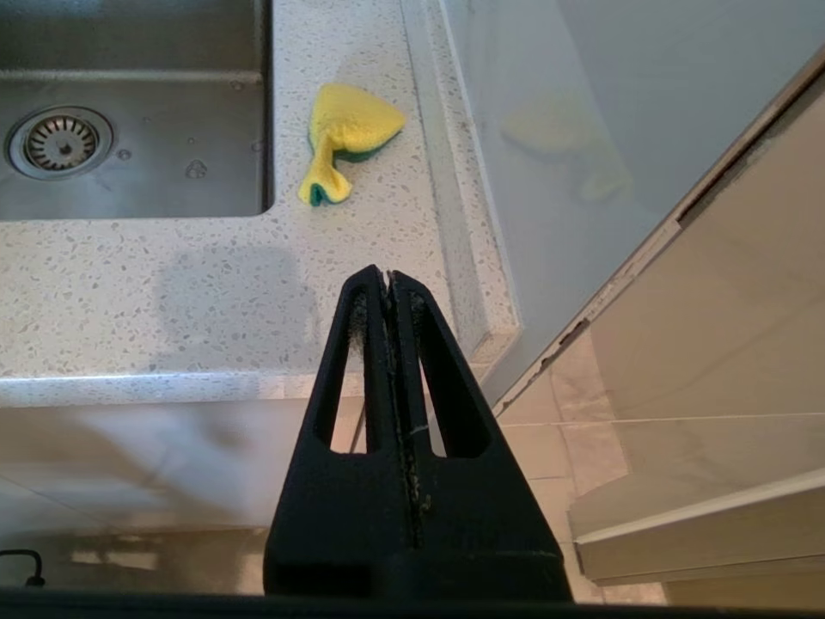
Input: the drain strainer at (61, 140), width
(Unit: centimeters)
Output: approximately 12 centimeters
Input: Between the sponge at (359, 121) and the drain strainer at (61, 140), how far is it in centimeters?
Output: approximately 44 centimeters
